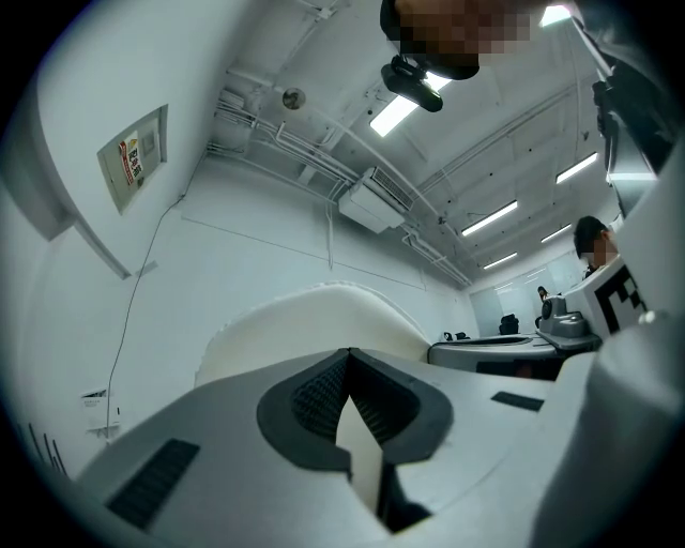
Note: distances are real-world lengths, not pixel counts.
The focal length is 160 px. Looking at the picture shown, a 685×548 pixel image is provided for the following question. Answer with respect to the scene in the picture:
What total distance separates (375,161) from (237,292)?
7.277 feet

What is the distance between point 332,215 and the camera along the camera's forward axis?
7.083ft

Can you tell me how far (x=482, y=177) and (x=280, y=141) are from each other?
3227 millimetres

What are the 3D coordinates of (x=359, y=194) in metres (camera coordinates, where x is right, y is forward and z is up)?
(0.174, 1.805, 0.924)

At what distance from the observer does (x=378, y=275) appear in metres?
2.334

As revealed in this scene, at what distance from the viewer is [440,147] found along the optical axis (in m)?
1.663

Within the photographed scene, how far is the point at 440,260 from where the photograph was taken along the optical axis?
326.9 centimetres

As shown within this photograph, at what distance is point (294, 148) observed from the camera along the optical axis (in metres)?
1.405

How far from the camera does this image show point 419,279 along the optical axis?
3.147 m

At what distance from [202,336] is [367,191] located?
2.085m

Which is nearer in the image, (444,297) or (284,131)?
(284,131)

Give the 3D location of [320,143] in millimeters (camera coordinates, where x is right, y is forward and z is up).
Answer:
(-256, 1456, 1376)

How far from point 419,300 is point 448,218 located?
197.4cm

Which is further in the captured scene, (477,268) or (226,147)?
(477,268)

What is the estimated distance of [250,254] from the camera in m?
1.300

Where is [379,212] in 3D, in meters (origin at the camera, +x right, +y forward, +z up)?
(0.471, 2.071, 0.800)

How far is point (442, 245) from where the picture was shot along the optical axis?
13.046ft

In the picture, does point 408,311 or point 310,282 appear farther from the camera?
point 408,311

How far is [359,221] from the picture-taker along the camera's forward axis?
7.223 feet

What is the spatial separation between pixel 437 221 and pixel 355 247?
2296mm

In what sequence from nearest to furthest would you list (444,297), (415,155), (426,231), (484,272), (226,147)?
(226,147) < (415,155) < (426,231) < (444,297) < (484,272)

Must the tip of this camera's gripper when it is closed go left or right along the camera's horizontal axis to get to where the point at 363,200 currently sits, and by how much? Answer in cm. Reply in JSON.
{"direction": "right", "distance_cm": 22.6}

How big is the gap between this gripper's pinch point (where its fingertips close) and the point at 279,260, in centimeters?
149.1

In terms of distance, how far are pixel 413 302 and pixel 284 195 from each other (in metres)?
2.604

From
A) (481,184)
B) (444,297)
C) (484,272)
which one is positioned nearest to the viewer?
(481,184)

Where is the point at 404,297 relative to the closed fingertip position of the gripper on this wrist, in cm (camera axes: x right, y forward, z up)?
(98.0, 245.2, -36.7)

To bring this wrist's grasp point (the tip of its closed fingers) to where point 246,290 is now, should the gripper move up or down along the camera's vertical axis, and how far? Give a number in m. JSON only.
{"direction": "down", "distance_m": 0.099}
